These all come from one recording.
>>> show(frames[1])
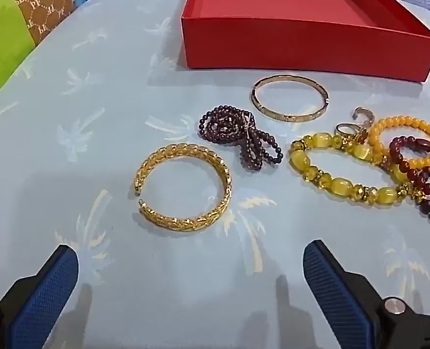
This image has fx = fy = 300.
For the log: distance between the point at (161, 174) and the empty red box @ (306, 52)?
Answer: around 15.8 centimetres
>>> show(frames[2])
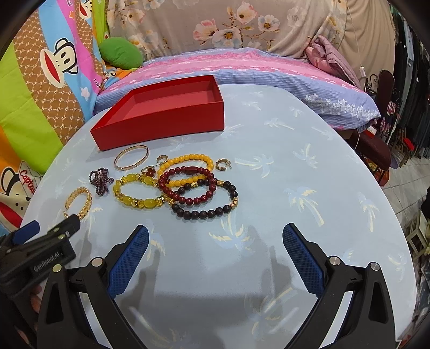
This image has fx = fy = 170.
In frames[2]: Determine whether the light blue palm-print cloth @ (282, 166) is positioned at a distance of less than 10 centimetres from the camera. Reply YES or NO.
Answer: NO
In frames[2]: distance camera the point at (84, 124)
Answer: around 39.8 centimetres
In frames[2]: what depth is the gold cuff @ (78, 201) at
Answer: around 18.4 centimetres
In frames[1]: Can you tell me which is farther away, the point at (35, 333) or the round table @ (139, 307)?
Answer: the round table @ (139, 307)
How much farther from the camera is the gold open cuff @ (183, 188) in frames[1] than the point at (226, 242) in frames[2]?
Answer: 3.6 centimetres
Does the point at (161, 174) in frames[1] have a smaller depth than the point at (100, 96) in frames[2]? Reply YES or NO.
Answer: YES
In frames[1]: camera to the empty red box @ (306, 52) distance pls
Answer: around 23.2 centimetres
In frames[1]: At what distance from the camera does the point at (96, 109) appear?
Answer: around 22.6 centimetres
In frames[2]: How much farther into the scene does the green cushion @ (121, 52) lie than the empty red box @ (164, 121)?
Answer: around 41.4 centimetres
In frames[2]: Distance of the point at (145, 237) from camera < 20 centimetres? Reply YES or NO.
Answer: YES
